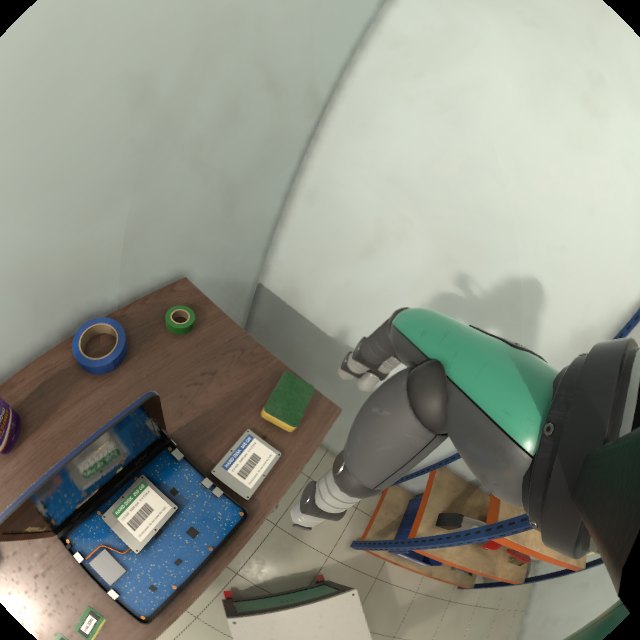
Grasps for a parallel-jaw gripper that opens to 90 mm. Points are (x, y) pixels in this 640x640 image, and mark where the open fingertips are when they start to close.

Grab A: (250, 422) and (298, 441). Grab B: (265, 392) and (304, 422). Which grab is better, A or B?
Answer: B

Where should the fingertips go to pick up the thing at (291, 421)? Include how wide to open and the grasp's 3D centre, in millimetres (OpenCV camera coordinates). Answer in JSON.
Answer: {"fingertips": [[266, 391], [307, 414]], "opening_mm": 86, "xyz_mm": [-60, 151, 448]}

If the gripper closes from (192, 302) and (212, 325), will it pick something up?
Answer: No

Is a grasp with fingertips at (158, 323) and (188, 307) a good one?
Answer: Yes

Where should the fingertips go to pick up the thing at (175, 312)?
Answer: [[160, 321], [199, 322]]

